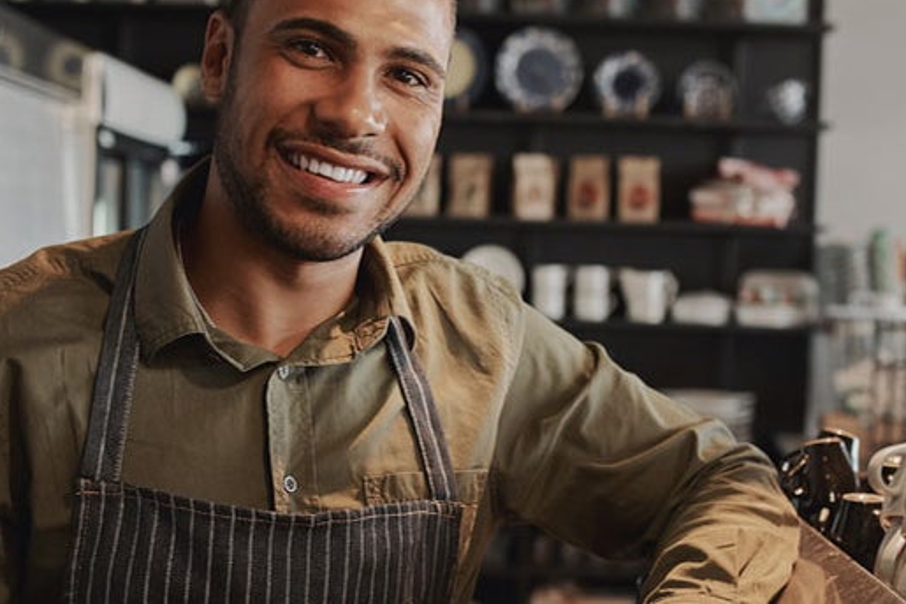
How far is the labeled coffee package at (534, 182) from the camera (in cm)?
562.1
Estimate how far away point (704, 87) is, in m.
5.695
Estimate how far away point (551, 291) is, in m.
5.574
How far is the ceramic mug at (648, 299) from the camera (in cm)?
562.1
